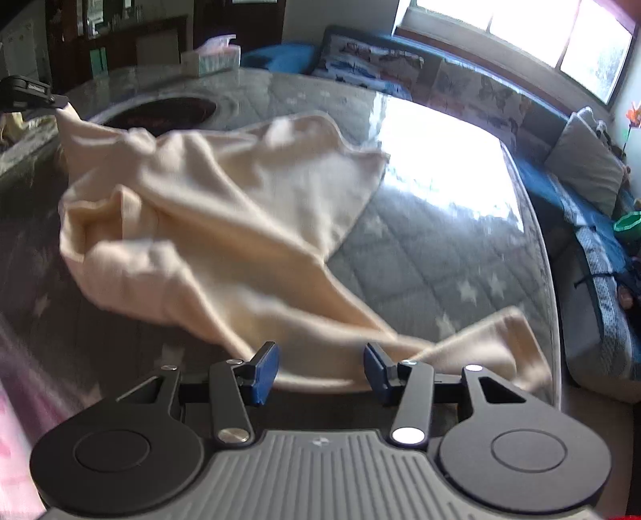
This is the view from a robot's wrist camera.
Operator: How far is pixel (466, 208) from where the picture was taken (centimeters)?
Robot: Close to 32.0 cm.
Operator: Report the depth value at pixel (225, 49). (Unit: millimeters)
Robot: Roughly 518 mm from the viewpoint.
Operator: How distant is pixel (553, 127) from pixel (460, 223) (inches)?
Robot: About 74.6 in, straight-line.
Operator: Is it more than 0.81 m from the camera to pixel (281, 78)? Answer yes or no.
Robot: No
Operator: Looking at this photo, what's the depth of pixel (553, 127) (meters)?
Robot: Depth: 1.294 m.
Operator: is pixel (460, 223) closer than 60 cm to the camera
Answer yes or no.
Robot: Yes
